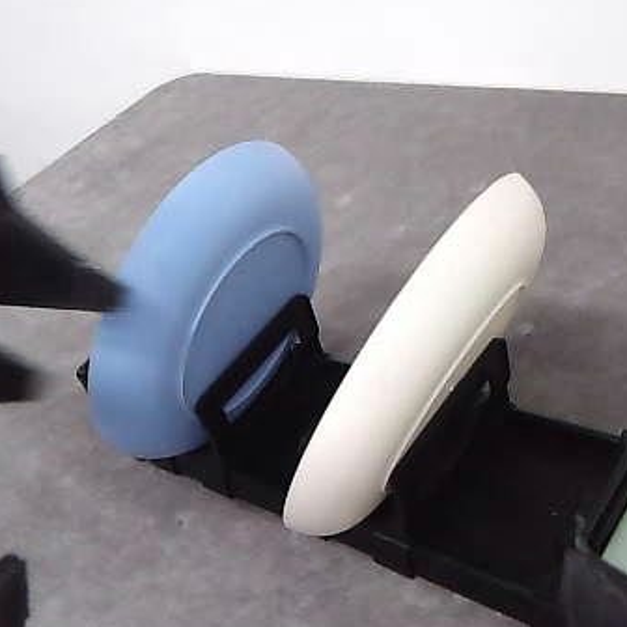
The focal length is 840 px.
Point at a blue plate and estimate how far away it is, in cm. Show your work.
Position in the image: (228, 249)
Opposite edges: (100, 436), (298, 162)
Size in the image = √((298 − 100)² + (436 − 162)²) = 338 px
Actual size ≈ 18.6 cm
Depth = focal length × actual size ÷ size in the image = 840 × 18.6 ÷ 338 = 46.2 cm
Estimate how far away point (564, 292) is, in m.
0.569
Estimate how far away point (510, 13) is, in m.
0.756
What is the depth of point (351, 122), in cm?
85.0
